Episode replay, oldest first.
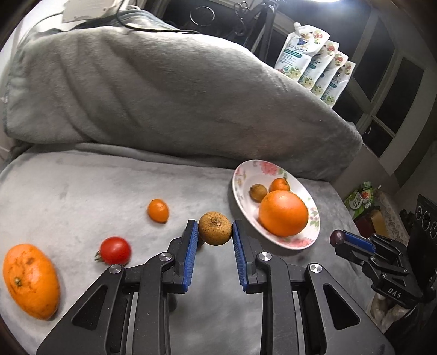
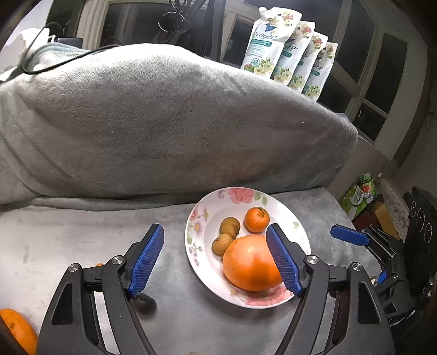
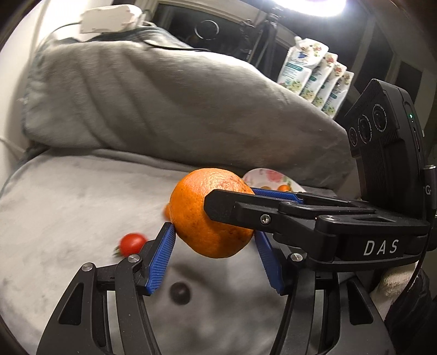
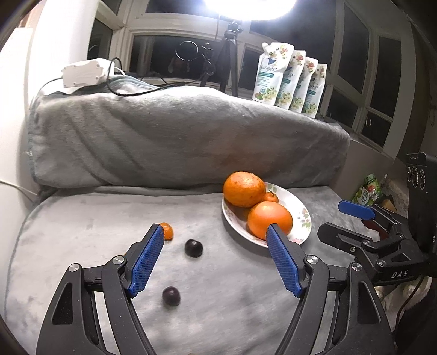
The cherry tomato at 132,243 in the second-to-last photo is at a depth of fifteen centimetres.
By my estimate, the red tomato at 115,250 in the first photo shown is thirteen centimetres from the camera.
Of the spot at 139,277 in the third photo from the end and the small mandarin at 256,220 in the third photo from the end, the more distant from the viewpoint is the small mandarin at 256,220 in the third photo from the end.
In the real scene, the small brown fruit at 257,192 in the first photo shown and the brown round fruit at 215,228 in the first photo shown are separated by sixteen centimetres, point to point.
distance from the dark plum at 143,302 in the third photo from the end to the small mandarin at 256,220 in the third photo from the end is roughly eighteen centimetres
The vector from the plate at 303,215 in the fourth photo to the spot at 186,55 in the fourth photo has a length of one hundred forty centimetres.
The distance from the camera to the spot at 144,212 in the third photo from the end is twenty-two centimetres.
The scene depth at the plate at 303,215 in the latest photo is thirty centimetres.
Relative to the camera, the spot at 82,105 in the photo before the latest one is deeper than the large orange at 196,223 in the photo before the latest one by eight centimetres.
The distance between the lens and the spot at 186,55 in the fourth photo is one hundred seven centimetres.
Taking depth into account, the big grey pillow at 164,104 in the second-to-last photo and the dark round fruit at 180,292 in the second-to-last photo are twenty-three centimetres apart.
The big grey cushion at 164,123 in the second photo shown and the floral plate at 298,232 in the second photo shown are twenty-four centimetres apart.
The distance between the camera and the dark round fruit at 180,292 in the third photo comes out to thirteen centimetres.
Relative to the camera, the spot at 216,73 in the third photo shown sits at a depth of twenty centimetres.
